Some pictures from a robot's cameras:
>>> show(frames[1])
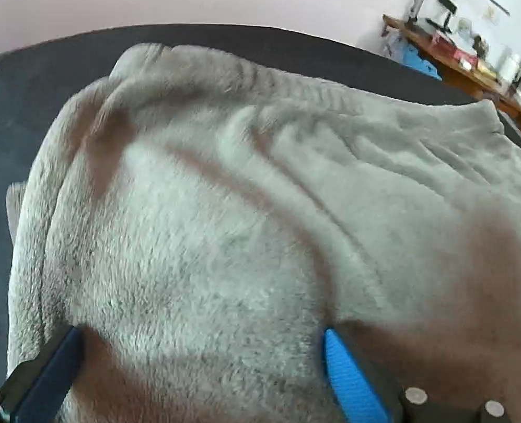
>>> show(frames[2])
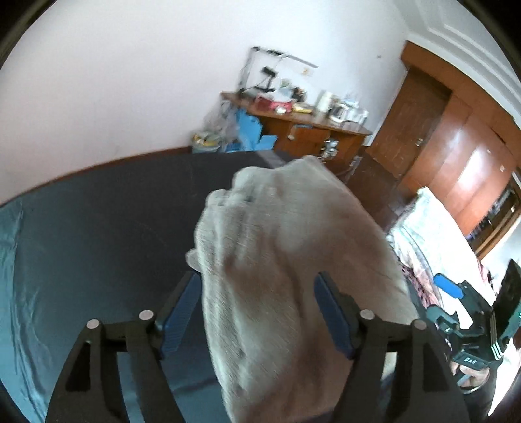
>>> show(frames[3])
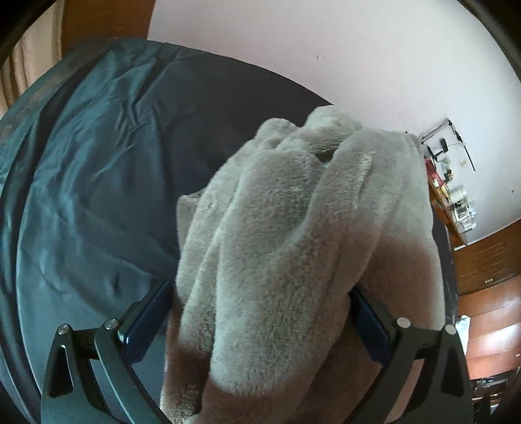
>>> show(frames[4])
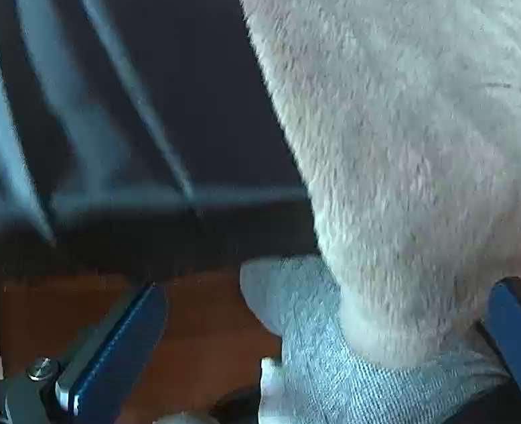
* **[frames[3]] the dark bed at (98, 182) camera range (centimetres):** 11
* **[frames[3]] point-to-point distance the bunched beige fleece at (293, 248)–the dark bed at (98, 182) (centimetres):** 14
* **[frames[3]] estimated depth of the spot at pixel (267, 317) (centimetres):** 7
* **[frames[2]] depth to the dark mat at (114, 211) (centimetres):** 25
